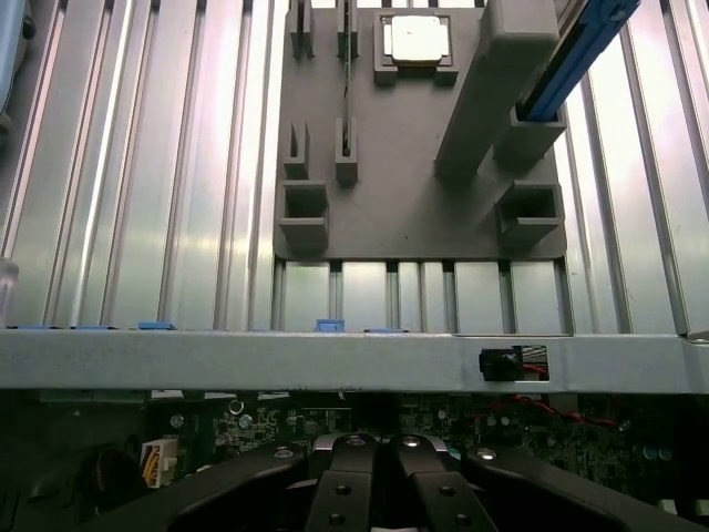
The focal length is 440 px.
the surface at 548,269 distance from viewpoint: 31 cm
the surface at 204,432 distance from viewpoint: 26 cm
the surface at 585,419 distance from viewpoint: 26 cm
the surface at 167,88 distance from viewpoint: 35 cm
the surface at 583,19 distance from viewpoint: 21 cm
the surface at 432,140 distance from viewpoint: 33 cm
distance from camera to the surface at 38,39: 35 cm
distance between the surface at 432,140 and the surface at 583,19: 13 cm
